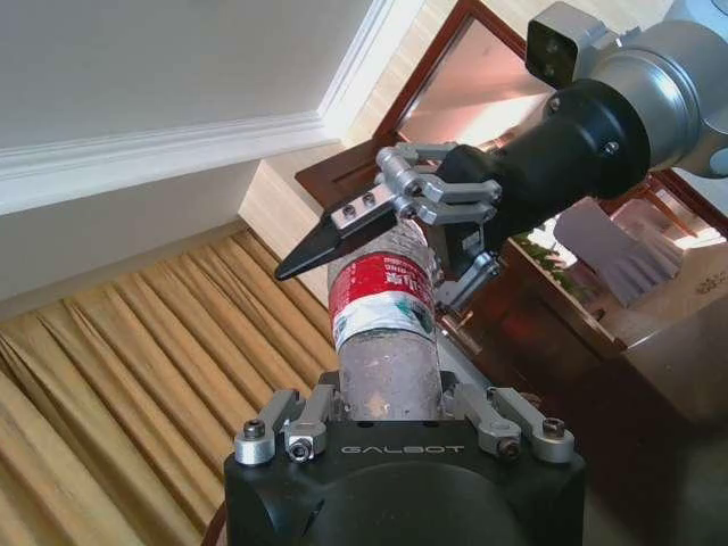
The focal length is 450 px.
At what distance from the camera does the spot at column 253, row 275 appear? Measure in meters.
About 2.035 m.
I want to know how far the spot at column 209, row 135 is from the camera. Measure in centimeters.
I'd say 135.5 cm.
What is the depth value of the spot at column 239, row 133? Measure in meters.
Maybe 1.435 m.
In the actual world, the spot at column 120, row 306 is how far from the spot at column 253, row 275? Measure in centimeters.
It's about 56.1 cm.
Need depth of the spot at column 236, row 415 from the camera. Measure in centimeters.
Its depth is about 163.7 cm.
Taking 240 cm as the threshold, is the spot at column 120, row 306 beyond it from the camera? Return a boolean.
False
